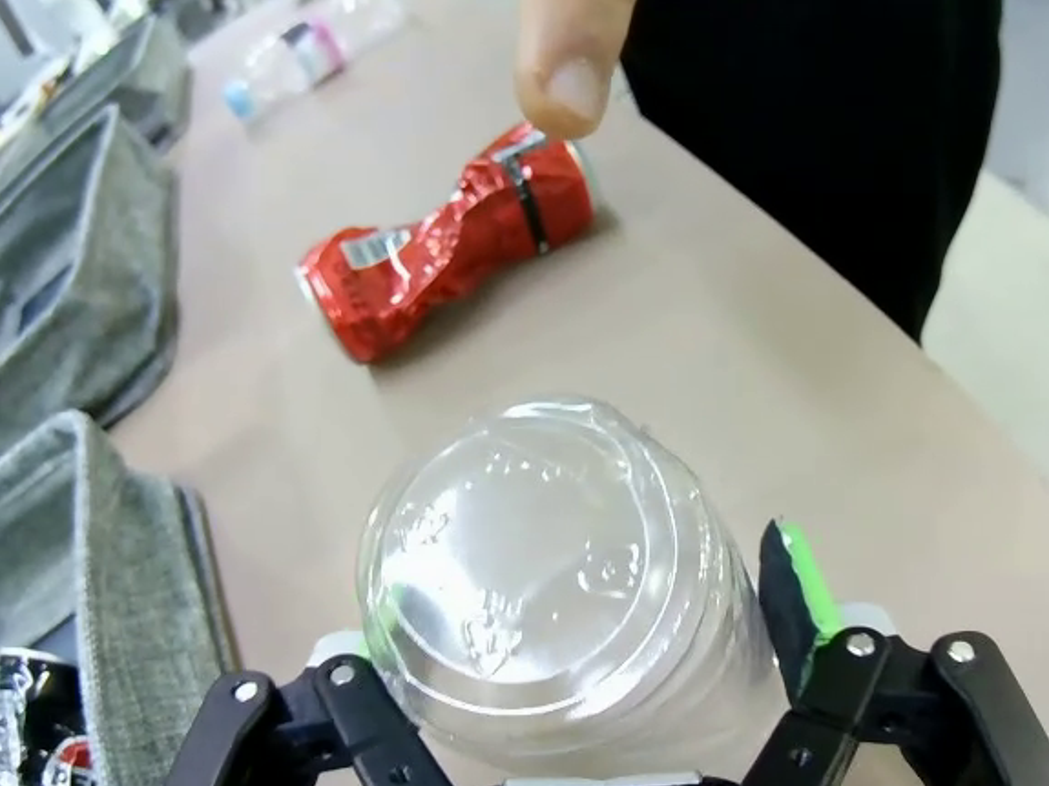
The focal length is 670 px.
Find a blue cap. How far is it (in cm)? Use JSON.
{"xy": [238, 99], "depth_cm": 45.1}
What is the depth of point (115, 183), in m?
0.34
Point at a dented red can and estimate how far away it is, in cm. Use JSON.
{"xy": [447, 247], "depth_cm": 25.0}
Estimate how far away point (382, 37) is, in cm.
49.1
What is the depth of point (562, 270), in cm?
27.5
